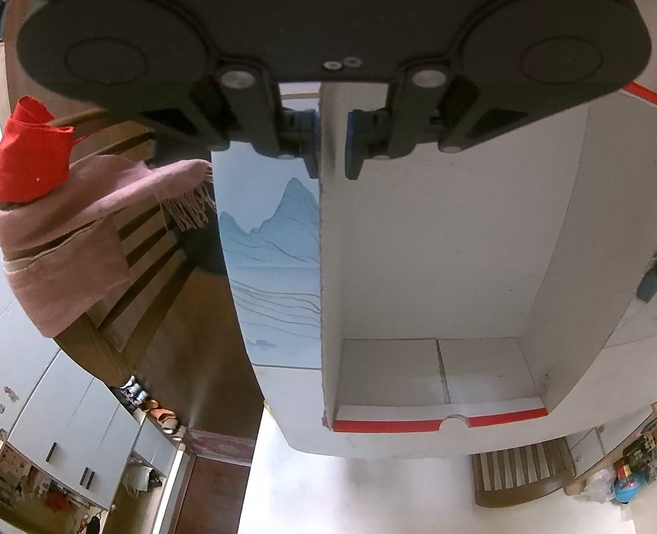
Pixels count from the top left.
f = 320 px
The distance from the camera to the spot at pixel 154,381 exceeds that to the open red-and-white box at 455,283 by 158.8 centimetres.
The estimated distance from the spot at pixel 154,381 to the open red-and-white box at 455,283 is 218.3 centimetres.
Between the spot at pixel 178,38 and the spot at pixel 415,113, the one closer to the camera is the spot at pixel 178,38.
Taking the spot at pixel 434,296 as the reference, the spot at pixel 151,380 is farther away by 157.9 centimetres.
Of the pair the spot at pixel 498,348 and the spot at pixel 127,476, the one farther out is the spot at pixel 127,476.
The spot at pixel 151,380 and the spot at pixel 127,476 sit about 100.7 centimetres from each other.
